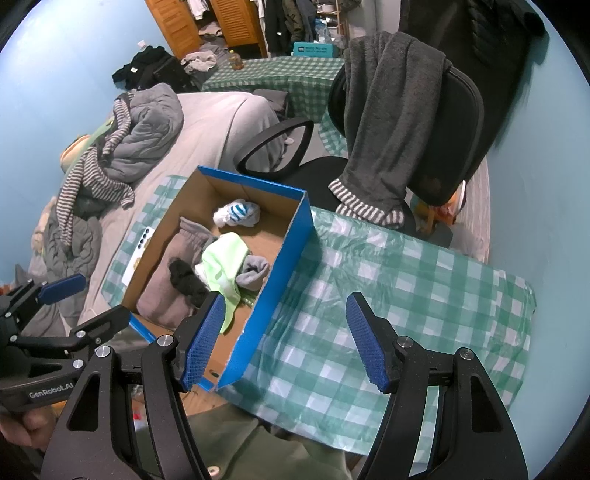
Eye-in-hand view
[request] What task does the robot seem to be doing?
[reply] It seems to be sorting or packing clothes using an open box on the table.
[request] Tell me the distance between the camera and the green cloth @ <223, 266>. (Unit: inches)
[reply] 14.2
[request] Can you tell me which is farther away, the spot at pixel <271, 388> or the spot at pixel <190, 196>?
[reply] spot at pixel <190, 196>
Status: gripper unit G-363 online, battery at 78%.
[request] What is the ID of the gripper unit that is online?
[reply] The gripper unit's ID is G-363.
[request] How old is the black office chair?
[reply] The photo can't show how old the chair is.
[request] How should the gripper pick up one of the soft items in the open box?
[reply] Pinch a loose fold and lift gently.
